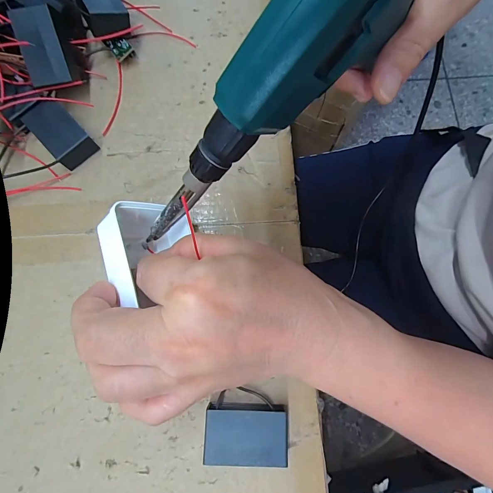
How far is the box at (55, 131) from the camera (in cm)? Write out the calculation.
Edge pixels: (34, 105), (84, 161)
Actual size ≈ 5.7 cm
Size in the image = √((84 − 34)² + (161 − 105)²) = 75 px
Focal length ≈ 290 px
Depth = focal length × actual size ÷ size in the image = 290 × 5.7 ÷ 75 = 22.0 cm
